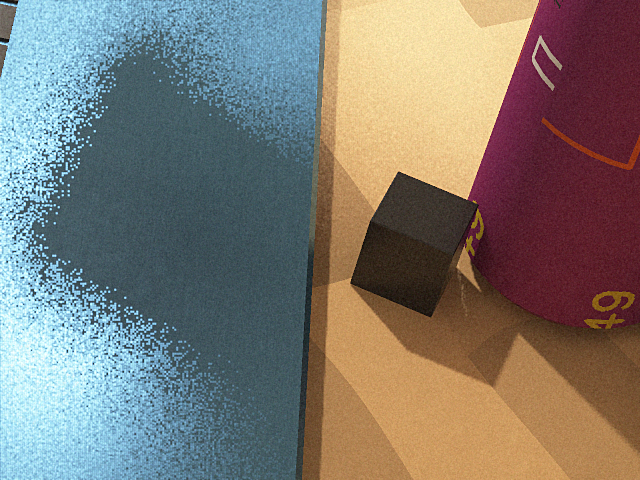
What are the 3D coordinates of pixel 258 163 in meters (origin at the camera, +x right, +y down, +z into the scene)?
(-0.017, -0.022, 0.613)

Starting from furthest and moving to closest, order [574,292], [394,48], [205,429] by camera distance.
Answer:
[394,48] → [574,292] → [205,429]

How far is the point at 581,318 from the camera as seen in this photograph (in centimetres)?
59.9

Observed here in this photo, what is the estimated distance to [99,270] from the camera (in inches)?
22.30

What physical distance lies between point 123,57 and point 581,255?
0.490 ft

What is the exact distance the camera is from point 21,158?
592mm

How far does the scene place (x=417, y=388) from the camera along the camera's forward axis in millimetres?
578

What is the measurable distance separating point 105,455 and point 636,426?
0.152m

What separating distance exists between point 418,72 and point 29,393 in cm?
20.4

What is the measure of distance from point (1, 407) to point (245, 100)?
14.6 cm

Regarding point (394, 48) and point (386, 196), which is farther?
point (394, 48)

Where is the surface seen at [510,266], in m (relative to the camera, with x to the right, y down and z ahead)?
(0.053, 0.007, 0.598)

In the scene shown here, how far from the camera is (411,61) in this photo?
68.5 centimetres

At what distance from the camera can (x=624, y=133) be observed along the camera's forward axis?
0.556 m

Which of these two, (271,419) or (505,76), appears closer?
(271,419)

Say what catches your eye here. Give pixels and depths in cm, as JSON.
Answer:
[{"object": "block", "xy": [413, 244], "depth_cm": 58.6}]

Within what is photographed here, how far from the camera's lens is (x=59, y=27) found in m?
0.638

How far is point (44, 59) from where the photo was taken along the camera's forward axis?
625mm
